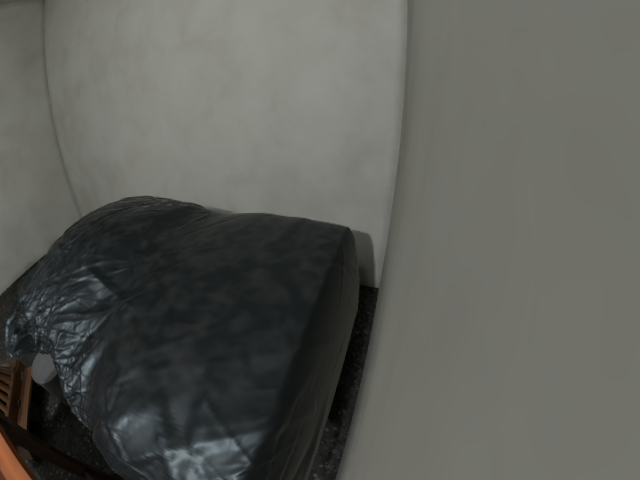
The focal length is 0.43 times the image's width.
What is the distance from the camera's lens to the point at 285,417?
0.382 metres

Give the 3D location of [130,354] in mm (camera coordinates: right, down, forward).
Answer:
(-375, 227, 420)

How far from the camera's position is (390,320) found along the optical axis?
0.231 metres

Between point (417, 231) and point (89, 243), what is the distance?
0.897 meters

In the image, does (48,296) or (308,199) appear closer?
(48,296)

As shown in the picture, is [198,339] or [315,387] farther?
[315,387]

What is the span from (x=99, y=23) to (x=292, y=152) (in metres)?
1.731

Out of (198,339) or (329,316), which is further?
(329,316)

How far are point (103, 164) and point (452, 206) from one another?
2.436m

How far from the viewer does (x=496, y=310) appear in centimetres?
3.3

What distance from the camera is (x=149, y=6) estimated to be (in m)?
0.917

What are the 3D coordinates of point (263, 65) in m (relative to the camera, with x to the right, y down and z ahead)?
(-0.251, -0.774, 1.032)

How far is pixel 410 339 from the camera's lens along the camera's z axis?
104mm

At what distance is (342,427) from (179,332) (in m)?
0.763

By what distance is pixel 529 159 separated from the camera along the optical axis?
0.027 meters

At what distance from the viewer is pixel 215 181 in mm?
1446

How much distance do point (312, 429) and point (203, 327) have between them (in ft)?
1.114

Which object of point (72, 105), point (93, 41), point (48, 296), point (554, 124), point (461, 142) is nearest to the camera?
point (554, 124)

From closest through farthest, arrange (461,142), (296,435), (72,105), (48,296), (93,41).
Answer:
(461,142), (296,435), (48,296), (93,41), (72,105)

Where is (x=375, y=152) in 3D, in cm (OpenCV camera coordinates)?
(24.0, -37.8, 113.0)

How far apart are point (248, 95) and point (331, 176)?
1.818 ft

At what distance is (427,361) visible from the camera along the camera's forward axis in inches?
2.62

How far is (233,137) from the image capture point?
4.162 feet
